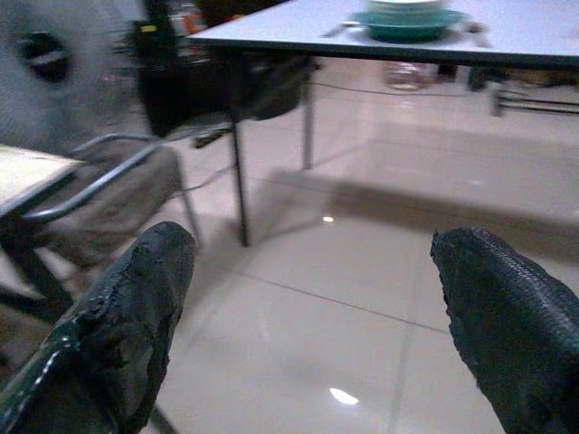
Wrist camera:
pixel <380, 360> or pixel <20, 61> in front ... Pixel <20, 61>
pixel <137, 246> or pixel <260, 283> in front ... Pixel <137, 246>
pixel <96, 52> or pixel <206, 318> in front ... Pixel <96, 52>
